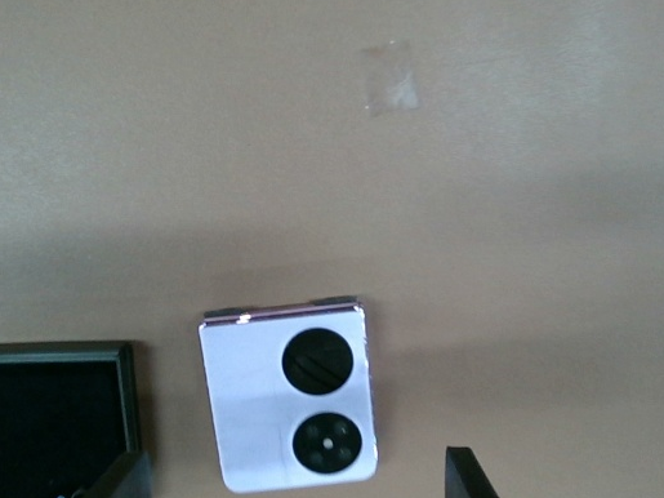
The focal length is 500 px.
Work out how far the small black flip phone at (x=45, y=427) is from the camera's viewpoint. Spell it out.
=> Two hundred twenty-seven millimetres.
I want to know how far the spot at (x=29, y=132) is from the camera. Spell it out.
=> Two hundred twenty-two millimetres.
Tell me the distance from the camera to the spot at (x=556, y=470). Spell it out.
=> Two hundred forty-nine millimetres.
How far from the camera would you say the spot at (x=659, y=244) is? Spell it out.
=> Two hundred thirty-four millimetres.
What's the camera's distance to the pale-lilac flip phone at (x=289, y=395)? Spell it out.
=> Two hundred twenty-nine millimetres.
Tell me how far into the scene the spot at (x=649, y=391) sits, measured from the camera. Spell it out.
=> Two hundred forty-four millimetres.
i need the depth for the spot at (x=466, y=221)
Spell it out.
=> Two hundred thirty-one millimetres.
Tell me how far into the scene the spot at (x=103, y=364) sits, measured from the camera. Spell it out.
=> Two hundred twenty-three millimetres.
